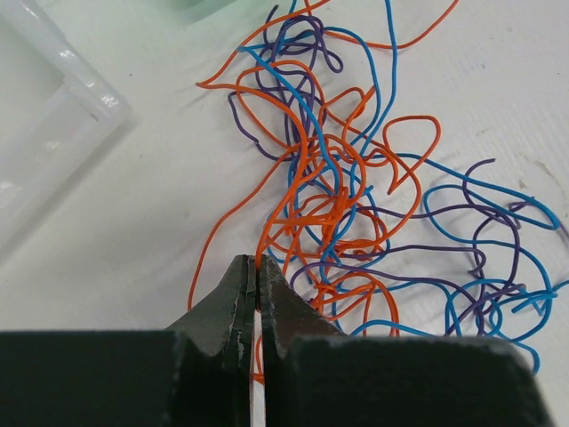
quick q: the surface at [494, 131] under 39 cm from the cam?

Yes.

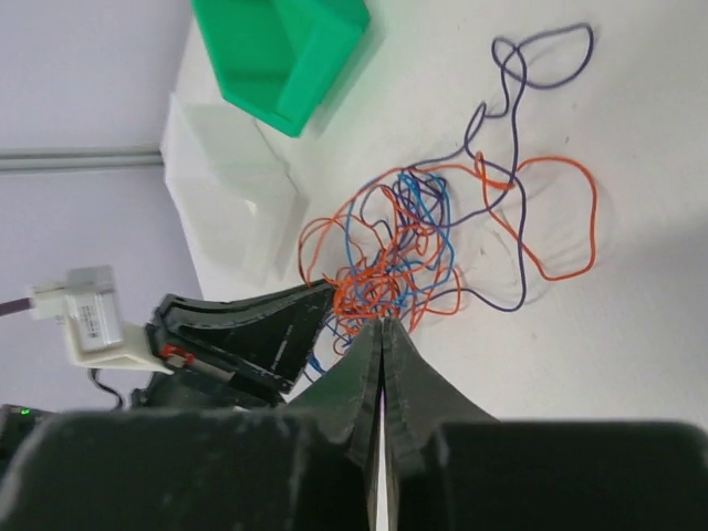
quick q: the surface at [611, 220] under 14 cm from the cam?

No.

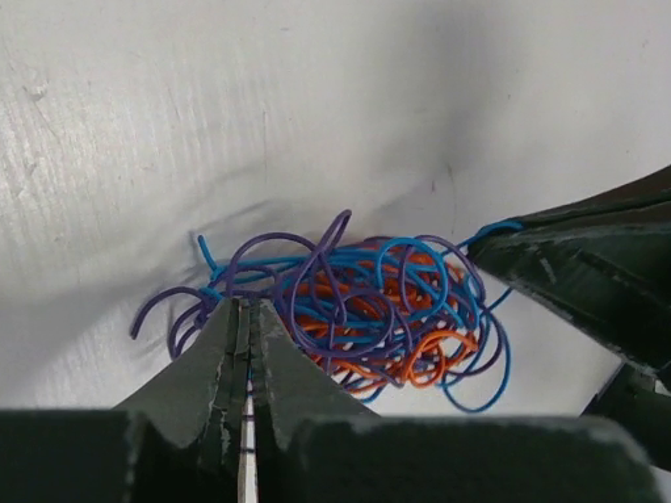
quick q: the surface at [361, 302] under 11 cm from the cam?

No.

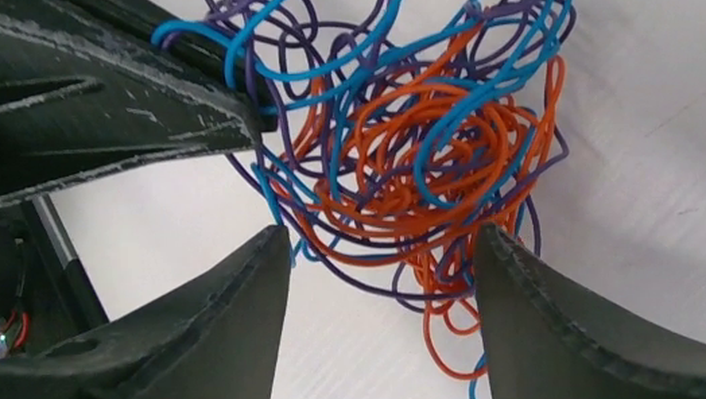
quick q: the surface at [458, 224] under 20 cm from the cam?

Yes.

